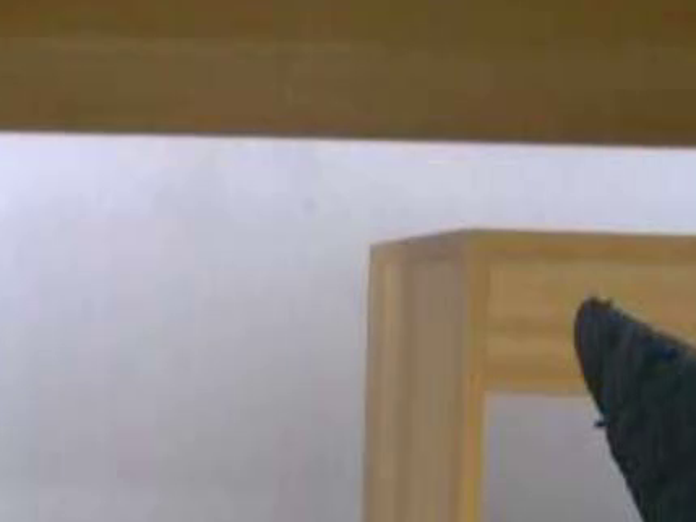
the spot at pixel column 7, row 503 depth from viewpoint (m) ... 1.022
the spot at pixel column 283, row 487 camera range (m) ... 1.093
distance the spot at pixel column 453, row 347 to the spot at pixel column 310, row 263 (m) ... 0.487
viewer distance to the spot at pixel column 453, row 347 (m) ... 0.639
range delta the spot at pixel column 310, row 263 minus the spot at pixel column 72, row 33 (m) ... 0.334
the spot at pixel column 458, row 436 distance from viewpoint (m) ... 0.622
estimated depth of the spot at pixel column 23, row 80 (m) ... 0.763
